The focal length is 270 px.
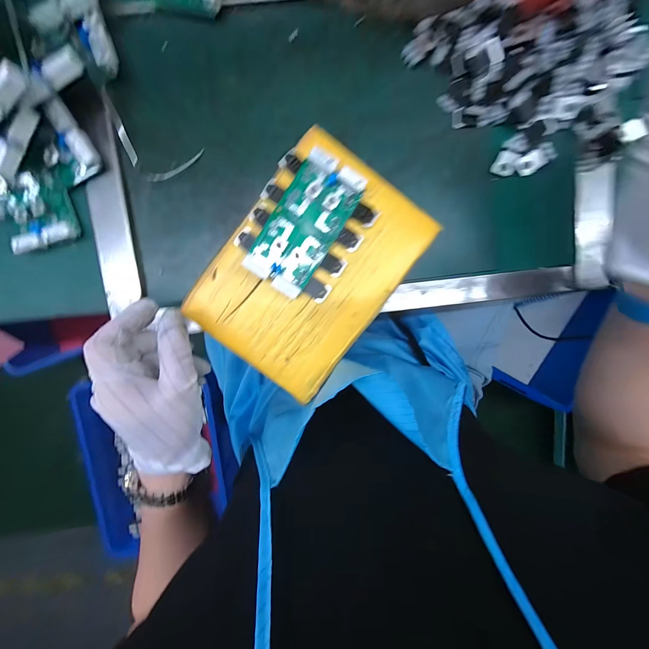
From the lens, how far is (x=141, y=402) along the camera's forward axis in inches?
7.72

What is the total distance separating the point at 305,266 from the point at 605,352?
285 mm

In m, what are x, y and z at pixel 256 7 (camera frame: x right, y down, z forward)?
(-0.057, -0.263, 0.226)

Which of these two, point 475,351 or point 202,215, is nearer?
point 202,215

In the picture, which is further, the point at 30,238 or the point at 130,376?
the point at 30,238

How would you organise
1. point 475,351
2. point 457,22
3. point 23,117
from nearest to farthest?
point 23,117, point 457,22, point 475,351

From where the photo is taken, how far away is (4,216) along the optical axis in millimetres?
231

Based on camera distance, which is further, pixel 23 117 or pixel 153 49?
pixel 153 49

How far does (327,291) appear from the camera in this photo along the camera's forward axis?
0.771ft

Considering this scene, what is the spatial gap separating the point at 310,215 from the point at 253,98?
0.121 metres

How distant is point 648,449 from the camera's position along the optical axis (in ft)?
0.761

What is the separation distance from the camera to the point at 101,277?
0.245 metres

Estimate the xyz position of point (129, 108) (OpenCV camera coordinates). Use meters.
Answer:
(-0.165, -0.182, 0.230)

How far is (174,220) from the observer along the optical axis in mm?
248

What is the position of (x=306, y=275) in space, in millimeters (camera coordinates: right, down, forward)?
(-15, -41, 227)

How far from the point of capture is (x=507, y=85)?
0.222 m

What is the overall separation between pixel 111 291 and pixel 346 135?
0.255 meters

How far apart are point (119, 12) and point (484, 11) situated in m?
0.296

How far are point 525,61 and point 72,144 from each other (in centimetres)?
36.4

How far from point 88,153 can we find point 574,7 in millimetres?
392

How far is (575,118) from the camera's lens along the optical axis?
229 millimetres

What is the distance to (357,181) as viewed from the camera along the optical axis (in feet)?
0.704

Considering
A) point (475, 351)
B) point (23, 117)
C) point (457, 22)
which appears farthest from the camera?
point (475, 351)
